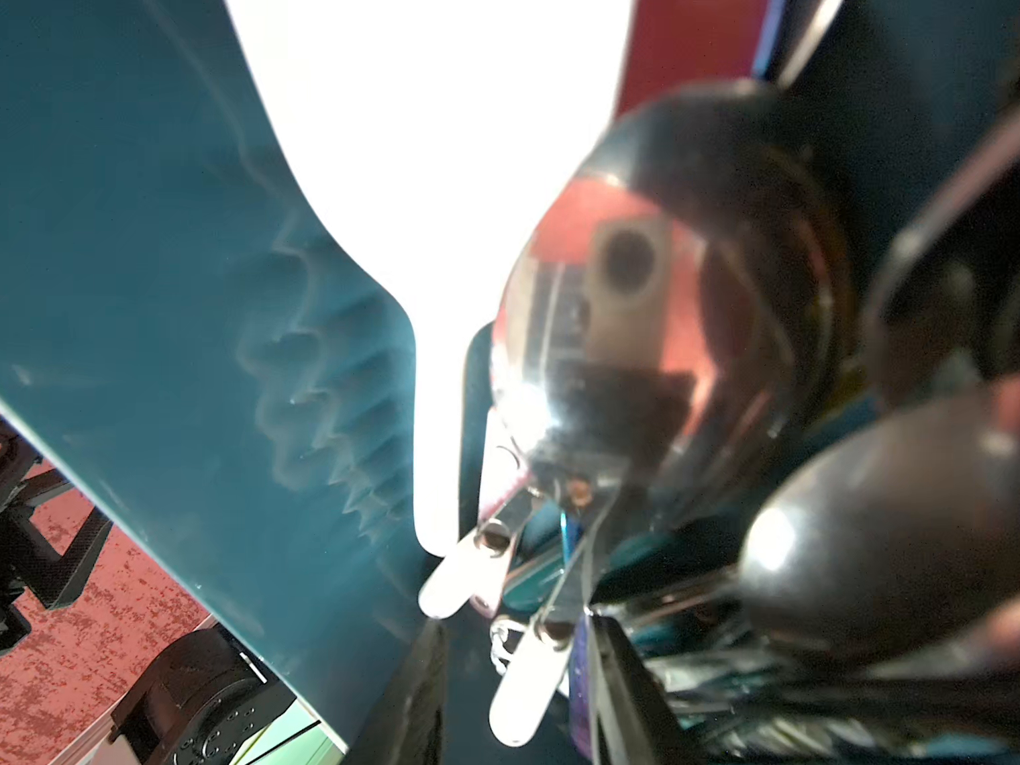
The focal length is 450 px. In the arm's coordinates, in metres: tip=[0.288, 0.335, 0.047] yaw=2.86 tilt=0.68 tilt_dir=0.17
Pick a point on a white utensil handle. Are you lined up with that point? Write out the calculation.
White utensil handle: pixel (522, 698)
Spot straight below the gripper: (535, 620)
Error right in the picture ~ 0.001 m
Error up in the picture ~ -0.029 m
Picture right, in the arm's axes = (cos(yaw), sin(yaw)) = (cos(2.86), sin(2.86)) = (-0.961, 0.278)
Picture up, in the arm's axes = (-sin(yaw), cos(yaw)) = (-0.278, -0.961)
Move = error right * picture right + error up * picture up = 0.001 * (-0.961, 0.278) + (-0.029) * (-0.278, -0.961) = (0.007, 0.028) m
New position = tip + move = (0.288, 0.335) + (0.007, 0.028) = (0.295, 0.363) m
Length of the move = sqrt(0.007**2 + 0.028**2) = 0.029 m
Lined up (within 0.02 m)? 0.029 >= 0.02, so no
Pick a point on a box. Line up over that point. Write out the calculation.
Box: pixel (90, 274)
Spot straight below the gripper: (535, 620)
Error right in the picture ~ -0.050 m
Error up in the picture ~ 0.074 m
Picture right, in the arm's axes = (cos(yaw), sin(yaw)) = (cos(2.86), sin(2.86)) = (-0.961, 0.278)
Picture up, in the arm's axes = (-sin(yaw), cos(yaw)) = (-0.278, -0.961)
Move = error right * picture right + error up * picture up = -0.050 * (-0.961, 0.278) + 0.074 * (-0.278, -0.961) = (0.027, -0.085) m
New position = tip + move = (0.288, 0.335) + (0.027, -0.085) = (0.315, 0.250) m
Length of the move = sqrt(0.027**2 + (-0.085)**2) = 0.089 m
Lined up already (within 0.02 m)? 0.089 >= 0.02, so no
